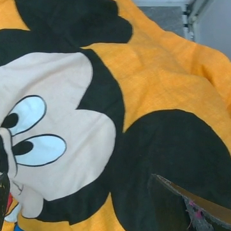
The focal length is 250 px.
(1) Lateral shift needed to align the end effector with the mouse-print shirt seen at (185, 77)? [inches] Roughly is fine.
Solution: Right by 5 in.
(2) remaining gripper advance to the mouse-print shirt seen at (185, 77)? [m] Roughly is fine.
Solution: 0.16 m.
